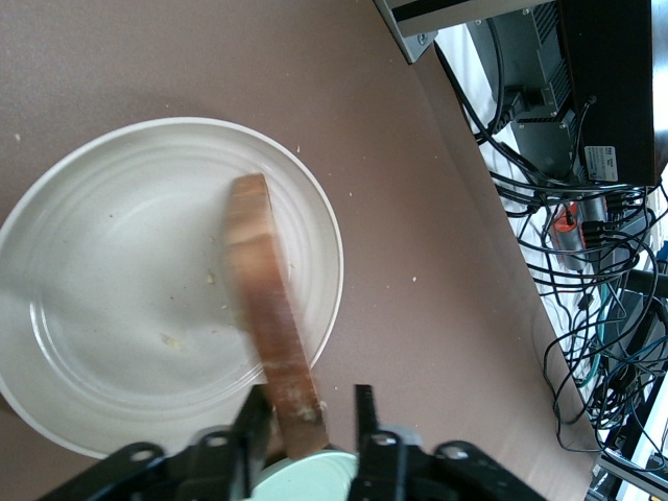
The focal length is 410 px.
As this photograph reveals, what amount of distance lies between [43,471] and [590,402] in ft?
3.24

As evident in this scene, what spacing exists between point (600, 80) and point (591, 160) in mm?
98

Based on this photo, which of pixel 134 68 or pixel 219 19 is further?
pixel 219 19

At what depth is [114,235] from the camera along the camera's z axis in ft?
0.68

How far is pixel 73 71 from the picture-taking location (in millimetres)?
191

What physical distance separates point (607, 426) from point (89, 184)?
3.953 ft

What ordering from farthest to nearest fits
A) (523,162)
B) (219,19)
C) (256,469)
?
1. (523,162)
2. (219,19)
3. (256,469)

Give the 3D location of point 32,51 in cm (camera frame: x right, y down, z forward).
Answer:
(-13.7, -9.2, 18.1)

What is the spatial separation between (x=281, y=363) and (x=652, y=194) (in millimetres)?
665

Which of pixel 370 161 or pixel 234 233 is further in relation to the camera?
pixel 370 161

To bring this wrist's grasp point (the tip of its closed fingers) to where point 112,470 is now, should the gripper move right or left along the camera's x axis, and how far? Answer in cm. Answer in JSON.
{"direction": "left", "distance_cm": 4.7}

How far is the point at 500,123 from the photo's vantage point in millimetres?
393

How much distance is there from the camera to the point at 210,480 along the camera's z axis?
93 millimetres

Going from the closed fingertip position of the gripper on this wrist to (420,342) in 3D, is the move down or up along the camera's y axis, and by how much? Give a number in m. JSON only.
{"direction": "down", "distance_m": 0.028}

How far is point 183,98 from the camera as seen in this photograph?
0.22 m

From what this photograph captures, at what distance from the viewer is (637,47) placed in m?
0.34

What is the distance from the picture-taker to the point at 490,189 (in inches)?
17.19

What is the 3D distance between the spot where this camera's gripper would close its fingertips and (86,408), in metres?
0.12

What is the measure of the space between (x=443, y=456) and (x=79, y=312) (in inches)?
7.29

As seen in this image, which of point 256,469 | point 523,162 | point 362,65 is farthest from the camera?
point 523,162

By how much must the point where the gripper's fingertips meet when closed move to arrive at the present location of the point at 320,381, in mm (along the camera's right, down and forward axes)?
(-4, 43, 173)

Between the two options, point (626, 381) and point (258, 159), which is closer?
point (258, 159)

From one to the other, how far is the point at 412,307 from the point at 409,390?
0.10 metres

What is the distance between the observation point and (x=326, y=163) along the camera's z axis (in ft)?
0.96

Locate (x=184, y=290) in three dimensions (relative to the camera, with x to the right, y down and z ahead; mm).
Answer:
(-90, 21, 235)

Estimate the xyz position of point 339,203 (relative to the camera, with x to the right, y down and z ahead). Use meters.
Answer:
(0.002, -0.040, 0.309)

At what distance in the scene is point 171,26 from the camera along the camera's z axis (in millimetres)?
213
